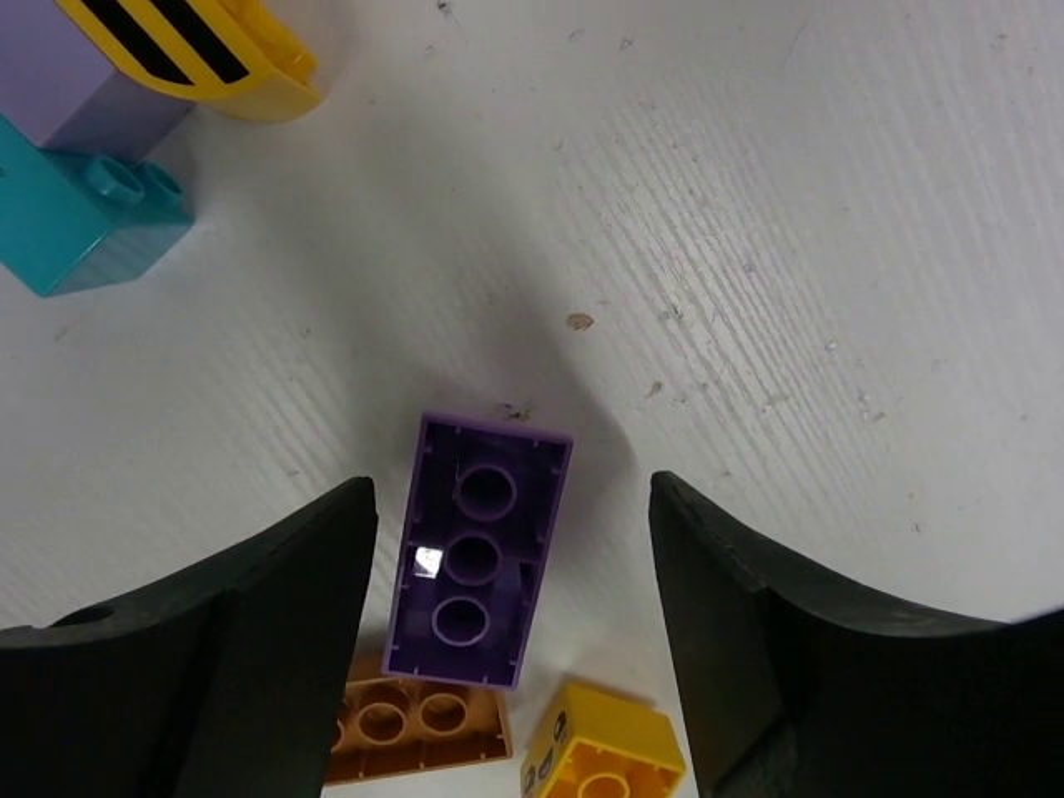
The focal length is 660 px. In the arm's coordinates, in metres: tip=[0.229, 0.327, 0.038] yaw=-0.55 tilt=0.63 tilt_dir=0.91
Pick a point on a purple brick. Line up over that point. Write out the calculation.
Purple brick: at (486, 489)
Going straight down, the gripper lands at: (512, 488)
Error right in the picture ≈ -0.006 m
Error up in the picture ≈ 0.004 m
Picture right, in the arm's axes = (cos(yaw), sin(yaw)) = (cos(-0.55), sin(-0.55)) = (0.853, -0.523)
Picture up, in the arm's axes = (-sin(yaw), cos(yaw)) = (0.523, 0.853)
Move = error right · picture right + error up · picture up = -0.006 · (0.853, -0.523) + 0.004 · (0.523, 0.853) = (-0.003, 0.007) m
Target = tip + move = (0.229, 0.327) + (-0.003, 0.007) = (0.226, 0.334) m
Distance to move = √((-0.003)² + 0.007²) = 0.008 m
Already lined up (within 0.02 m)? 0.008 < 0.02, so yes
